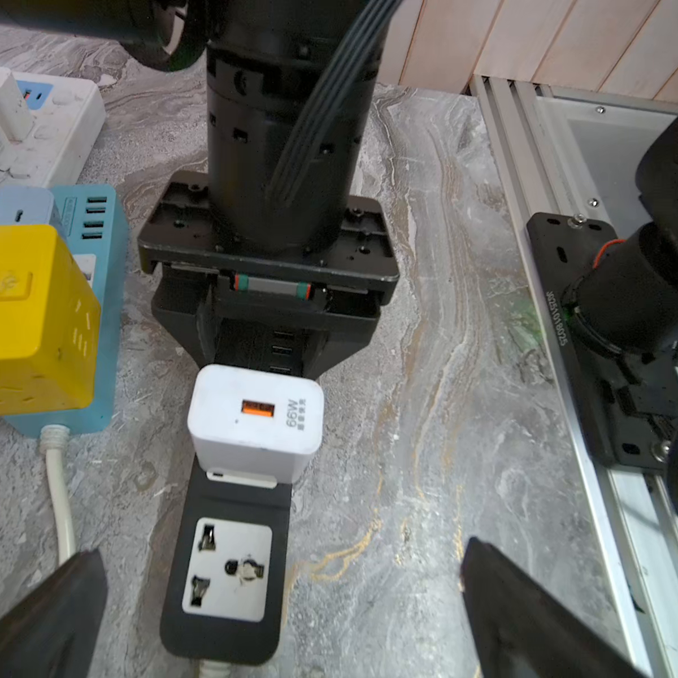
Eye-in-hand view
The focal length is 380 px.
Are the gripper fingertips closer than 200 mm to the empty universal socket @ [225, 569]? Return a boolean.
True
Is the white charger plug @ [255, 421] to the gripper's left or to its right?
left
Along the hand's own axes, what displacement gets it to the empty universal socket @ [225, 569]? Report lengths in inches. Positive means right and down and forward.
(-1.0, 2.7, 1.8)
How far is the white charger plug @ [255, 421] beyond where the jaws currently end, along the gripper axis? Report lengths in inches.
2.1
